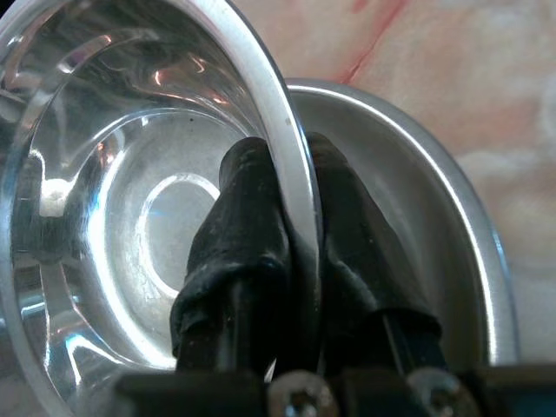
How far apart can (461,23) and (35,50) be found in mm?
175

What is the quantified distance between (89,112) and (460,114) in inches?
5.62

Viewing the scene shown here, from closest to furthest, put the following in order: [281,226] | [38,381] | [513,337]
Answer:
1. [281,226]
2. [513,337]
3. [38,381]

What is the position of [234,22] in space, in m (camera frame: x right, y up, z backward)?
(-0.007, 0.033, -0.066)

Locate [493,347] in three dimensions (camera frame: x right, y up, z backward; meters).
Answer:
(0.052, -0.035, -0.084)

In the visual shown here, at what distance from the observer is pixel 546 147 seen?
0.120 metres

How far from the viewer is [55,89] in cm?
12.2

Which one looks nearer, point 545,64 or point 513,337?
point 513,337

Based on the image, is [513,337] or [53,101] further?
[53,101]

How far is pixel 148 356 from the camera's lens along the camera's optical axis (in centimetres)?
13.0

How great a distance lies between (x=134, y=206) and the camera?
0.448 feet

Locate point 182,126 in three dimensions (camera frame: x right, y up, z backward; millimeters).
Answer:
(-33, 27, -124)

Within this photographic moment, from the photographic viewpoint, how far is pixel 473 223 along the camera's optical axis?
0.099m

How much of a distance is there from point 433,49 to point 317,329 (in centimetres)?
15.5

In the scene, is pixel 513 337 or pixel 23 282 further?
pixel 23 282

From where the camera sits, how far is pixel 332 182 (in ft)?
0.208

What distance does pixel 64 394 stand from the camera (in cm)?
12.0

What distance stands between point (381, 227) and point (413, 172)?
6.7cm

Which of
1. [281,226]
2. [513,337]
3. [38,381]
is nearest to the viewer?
[281,226]

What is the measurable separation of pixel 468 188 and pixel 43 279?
155 mm

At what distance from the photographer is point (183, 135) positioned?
0.124 m

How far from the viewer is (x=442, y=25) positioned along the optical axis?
0.169 meters

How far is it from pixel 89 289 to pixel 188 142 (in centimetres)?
7.1
